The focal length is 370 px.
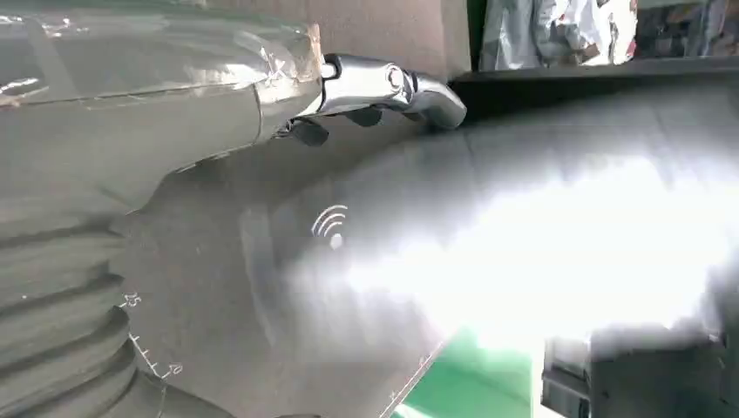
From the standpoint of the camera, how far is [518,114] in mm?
313

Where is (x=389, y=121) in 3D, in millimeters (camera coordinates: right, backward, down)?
(11, -300, -72)

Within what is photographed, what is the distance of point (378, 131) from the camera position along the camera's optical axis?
0.964ft

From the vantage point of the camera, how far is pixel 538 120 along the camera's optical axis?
30.3cm

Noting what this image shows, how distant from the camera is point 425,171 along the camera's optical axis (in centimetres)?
34.6

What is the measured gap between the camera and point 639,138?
0.261 metres

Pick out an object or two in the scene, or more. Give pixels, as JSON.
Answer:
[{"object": "parcel", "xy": [567, 253]}]

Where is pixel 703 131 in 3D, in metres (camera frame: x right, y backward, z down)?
(0.210, -0.236, -0.051)

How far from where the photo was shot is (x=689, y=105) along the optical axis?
0.236m

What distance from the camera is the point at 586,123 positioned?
28.1 centimetres

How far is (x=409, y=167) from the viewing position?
12.95 inches
